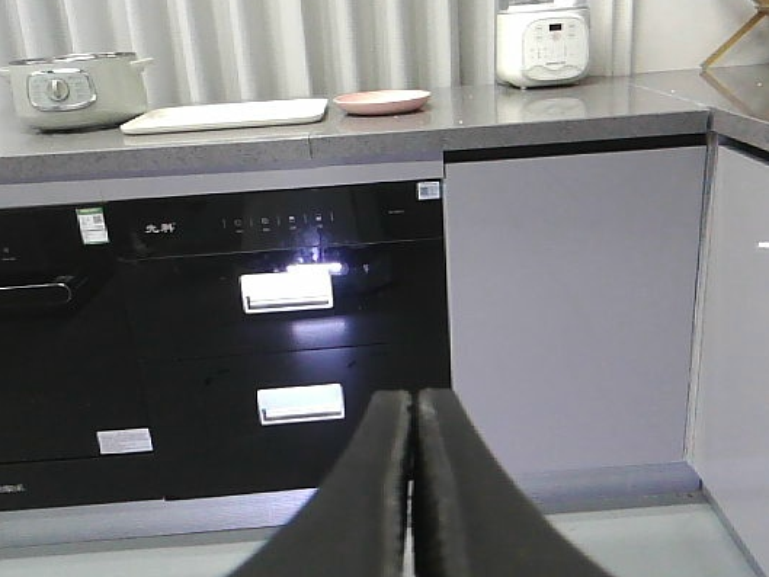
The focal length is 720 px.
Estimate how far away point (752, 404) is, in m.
1.166
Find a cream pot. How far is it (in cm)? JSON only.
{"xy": [74, 90], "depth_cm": 135.3}
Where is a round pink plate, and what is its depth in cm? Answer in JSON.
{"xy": [397, 103], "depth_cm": 136.4}
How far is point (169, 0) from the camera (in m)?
1.746
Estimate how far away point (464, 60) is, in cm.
182.7
